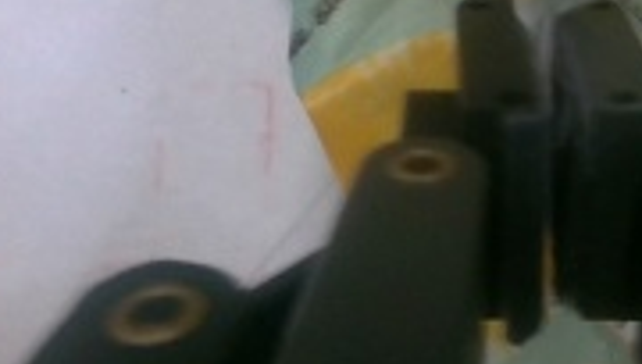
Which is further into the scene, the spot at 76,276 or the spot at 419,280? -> the spot at 76,276
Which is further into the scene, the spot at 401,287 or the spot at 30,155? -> the spot at 30,155
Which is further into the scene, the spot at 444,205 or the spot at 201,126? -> the spot at 201,126
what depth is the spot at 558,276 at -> Roughly 9.0 cm from the viewpoint.
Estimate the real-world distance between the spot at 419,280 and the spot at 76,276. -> Best guess: 11.7 cm.
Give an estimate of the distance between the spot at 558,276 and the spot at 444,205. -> Approximately 2.5 cm.
